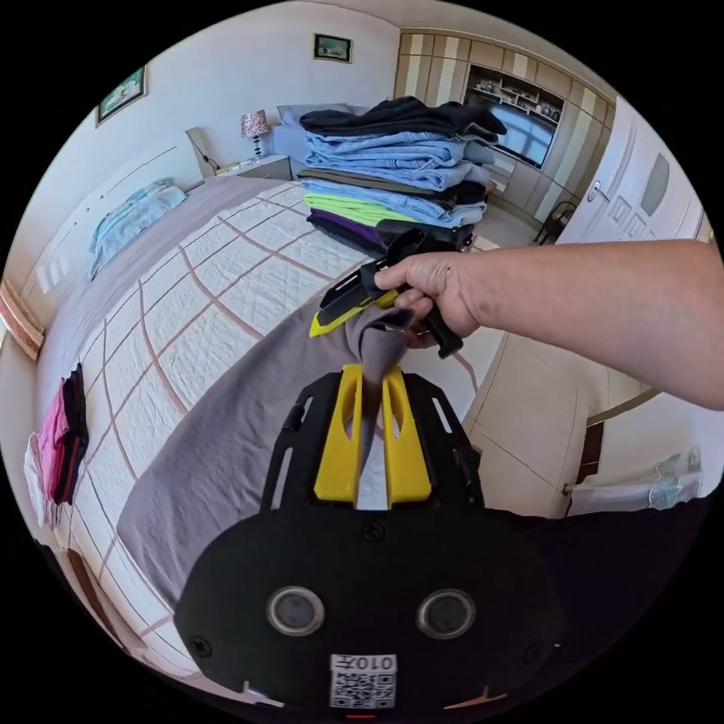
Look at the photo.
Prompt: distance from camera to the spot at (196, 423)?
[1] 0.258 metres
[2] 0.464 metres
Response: 1

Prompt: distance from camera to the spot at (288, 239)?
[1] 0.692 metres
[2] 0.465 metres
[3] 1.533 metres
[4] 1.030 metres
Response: 2

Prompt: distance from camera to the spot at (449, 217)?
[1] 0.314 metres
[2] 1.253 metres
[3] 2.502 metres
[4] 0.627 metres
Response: 1

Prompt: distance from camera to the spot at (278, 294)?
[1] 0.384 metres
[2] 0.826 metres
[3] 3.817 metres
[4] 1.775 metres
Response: 1

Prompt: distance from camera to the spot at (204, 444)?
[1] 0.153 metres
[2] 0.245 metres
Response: 2

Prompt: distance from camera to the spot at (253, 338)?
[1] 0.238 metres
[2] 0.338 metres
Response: 2

